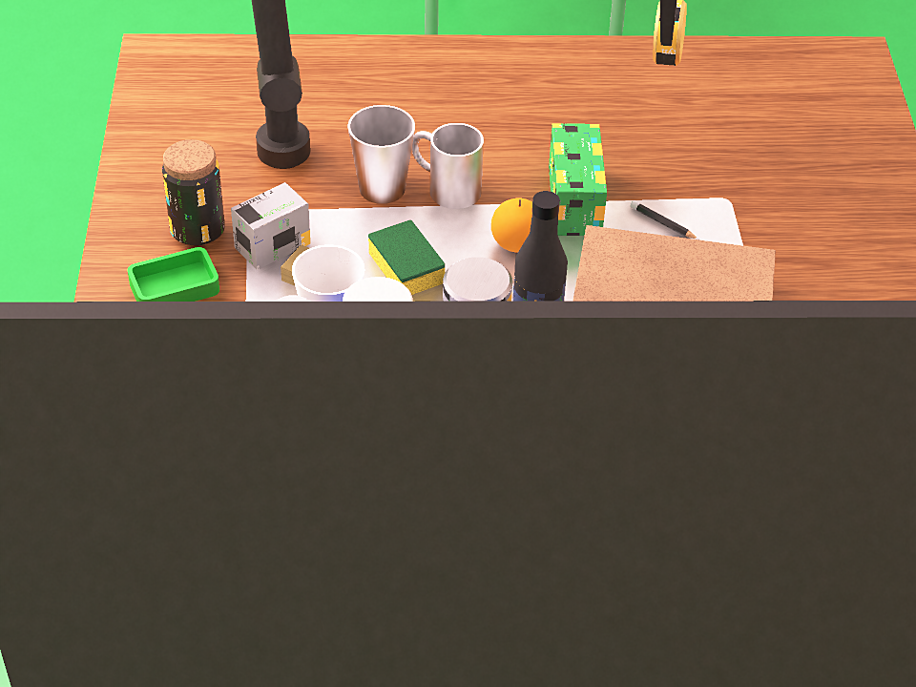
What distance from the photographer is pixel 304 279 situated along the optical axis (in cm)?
206.3

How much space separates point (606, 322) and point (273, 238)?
78.7 cm

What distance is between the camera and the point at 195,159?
2107 millimetres

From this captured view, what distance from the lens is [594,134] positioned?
2.237 metres

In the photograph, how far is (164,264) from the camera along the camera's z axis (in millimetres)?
2136

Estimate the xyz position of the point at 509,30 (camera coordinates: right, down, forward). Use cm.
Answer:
(11.2, -69.0, 379.4)

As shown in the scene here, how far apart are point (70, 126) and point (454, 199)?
1.540m

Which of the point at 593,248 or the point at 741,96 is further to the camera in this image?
the point at 741,96

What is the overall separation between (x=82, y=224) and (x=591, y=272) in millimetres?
1529

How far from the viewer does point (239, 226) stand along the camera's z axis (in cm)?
213.6

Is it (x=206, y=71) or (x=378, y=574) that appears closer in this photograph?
(x=378, y=574)

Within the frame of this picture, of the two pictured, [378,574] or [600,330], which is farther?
[378,574]

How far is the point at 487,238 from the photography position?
7.230ft

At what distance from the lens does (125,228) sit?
86.66 inches

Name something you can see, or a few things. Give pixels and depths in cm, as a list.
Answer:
- tray (175, 278): 213.6 cm
- mug (453, 164): 218.8 cm

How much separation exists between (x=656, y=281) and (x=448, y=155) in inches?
12.52

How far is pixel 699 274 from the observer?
6.838ft

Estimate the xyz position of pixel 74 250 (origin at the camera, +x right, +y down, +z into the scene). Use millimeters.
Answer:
(-727, -176, 3270)
